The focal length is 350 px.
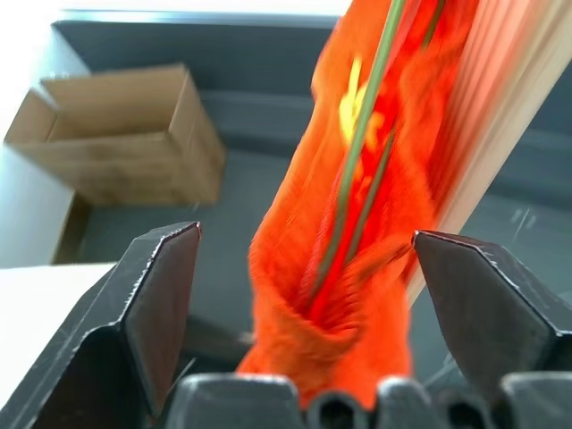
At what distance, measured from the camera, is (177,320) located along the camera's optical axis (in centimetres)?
8.0

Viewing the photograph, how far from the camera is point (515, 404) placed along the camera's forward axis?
50 millimetres

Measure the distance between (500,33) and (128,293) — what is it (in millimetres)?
130

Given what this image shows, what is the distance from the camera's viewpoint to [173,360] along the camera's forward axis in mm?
77

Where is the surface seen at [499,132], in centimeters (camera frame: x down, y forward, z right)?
(-2.8, 12.0, 7.4)

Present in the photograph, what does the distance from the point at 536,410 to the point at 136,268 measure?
0.069 m

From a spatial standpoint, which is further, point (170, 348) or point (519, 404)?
point (170, 348)

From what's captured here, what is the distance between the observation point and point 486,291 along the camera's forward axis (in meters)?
0.073

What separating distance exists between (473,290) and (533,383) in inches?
1.11

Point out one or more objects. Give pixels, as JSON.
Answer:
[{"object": "wire hanger", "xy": [362, 135]}, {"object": "shorts", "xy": [331, 267]}]

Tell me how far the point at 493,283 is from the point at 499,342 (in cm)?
1.1

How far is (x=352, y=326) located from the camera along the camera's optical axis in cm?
9.9

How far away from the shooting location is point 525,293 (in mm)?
65

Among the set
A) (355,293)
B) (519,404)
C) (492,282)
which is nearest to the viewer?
(519,404)

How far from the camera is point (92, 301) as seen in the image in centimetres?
6.3

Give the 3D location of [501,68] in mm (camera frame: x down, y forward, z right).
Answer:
(-46, 111, 70)

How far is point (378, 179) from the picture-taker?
0.408 feet

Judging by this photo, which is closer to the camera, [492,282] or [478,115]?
[492,282]
